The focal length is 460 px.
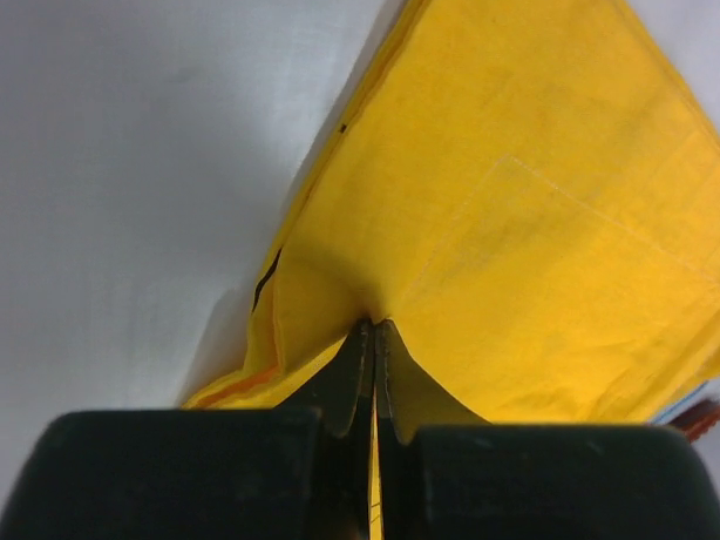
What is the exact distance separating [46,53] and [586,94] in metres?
0.129

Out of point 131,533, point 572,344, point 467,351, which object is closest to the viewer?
point 131,533

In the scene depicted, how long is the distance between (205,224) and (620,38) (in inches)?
4.66

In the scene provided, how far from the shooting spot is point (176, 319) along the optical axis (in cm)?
11.3

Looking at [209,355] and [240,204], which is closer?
[240,204]

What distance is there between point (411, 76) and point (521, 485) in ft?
0.302

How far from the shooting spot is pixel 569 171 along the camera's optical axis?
0.482ft

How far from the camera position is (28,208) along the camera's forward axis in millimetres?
83

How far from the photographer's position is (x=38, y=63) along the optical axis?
7.0 centimetres

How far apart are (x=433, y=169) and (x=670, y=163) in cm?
10.7

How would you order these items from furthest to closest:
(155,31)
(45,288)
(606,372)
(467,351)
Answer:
(606,372) → (467,351) → (45,288) → (155,31)

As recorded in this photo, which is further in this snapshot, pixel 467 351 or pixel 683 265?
pixel 683 265

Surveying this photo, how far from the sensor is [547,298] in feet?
0.612

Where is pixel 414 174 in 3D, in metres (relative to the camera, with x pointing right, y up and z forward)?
(0.014, 0.025, 0.120)

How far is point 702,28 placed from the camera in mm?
129

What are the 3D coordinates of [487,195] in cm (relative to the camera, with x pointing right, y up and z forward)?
(3.8, 2.2, 13.7)

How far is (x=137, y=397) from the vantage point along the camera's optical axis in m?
0.126

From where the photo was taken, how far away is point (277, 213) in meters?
0.107

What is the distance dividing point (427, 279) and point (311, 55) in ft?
0.264

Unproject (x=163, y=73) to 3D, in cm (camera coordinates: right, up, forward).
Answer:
(-3.3, 3.3, 7.8)

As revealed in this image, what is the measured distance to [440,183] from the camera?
0.126 meters
